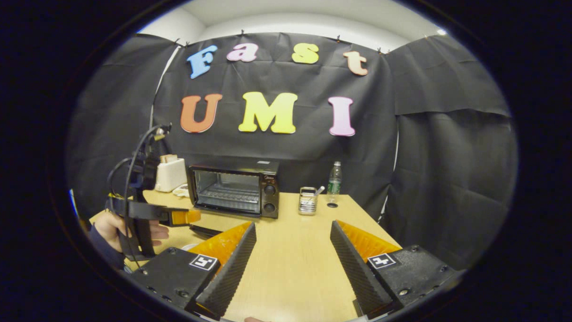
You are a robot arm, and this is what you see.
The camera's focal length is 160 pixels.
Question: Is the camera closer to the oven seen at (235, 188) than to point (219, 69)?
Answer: yes

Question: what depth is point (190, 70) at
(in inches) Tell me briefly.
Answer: Point (190, 70) has a depth from the camera of 30.7in.

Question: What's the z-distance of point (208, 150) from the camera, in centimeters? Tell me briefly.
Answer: From where the picture was taken, point (208, 150) is about 91.5cm away.

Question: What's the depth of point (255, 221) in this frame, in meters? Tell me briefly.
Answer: The range from the camera to point (255, 221) is 0.506m.

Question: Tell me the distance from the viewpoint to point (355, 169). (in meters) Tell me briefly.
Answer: Seen from the camera, point (355, 169) lies at a depth of 0.941m.

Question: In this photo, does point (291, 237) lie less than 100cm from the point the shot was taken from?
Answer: yes

